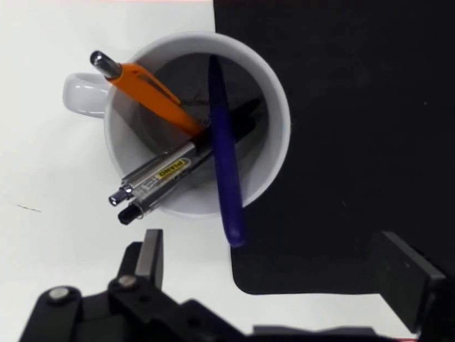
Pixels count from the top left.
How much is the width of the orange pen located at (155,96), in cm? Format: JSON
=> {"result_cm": 1.4}
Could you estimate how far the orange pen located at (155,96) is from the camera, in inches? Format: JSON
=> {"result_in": 7.1}
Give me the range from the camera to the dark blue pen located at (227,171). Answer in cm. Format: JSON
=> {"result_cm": 18.4}
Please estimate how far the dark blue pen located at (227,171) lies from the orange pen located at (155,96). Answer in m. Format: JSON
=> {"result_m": 0.050}
